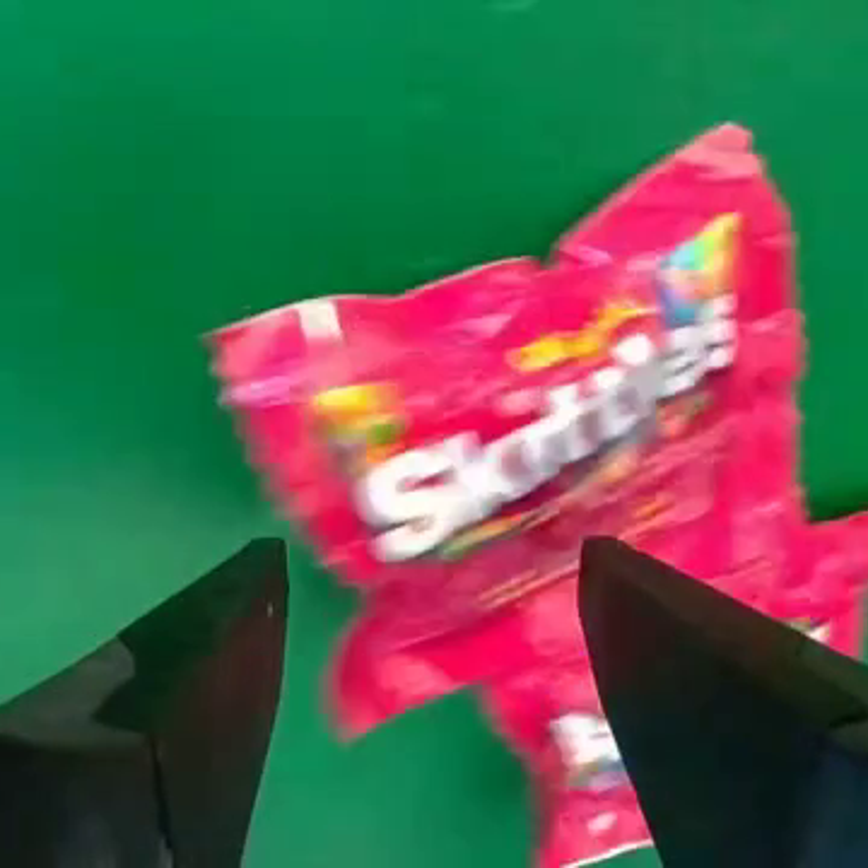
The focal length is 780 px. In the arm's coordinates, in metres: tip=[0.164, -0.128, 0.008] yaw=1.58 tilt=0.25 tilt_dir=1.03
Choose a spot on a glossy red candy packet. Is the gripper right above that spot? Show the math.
Glossy red candy packet: at (536, 459)
Where the gripper would land: (443, 577)
Error right in the image ≈ 0.011 m
Error up in the image ≈ 0.019 m
Image right, in the arm's axes = (cos(yaw), sin(yaw)) = (cos(1.58), sin(1.58)) = (-0.009, 1.000)
Image up, in the arm's axes = (-sin(yaw), cos(yaw)) = (-1.000, -0.009)
Move = error right · image right + error up · image up = 0.011 · (-0.009, 1.000) + 0.019 · (-1.000, -0.009) = (-0.019, 0.011) m
Goal = tip + move = (0.164, -0.128) + (-0.019, 0.011) = (0.145, -0.117) m
Length of the move = √((-0.019)² + 0.011²) = 0.022 m
Lined up (within 0.02 m)? 0.022 ≥ 0.02, so no
